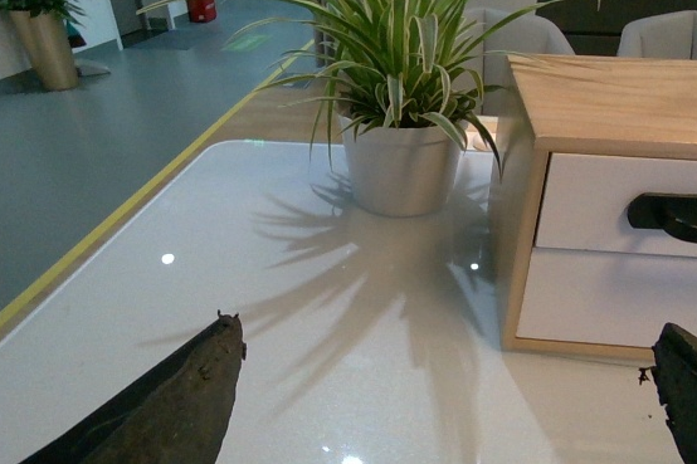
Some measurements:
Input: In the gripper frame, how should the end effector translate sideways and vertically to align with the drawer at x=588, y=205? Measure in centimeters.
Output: 12.9 cm to the right, 9.6 cm down
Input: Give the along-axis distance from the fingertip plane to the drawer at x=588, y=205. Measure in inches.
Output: 9.7 in
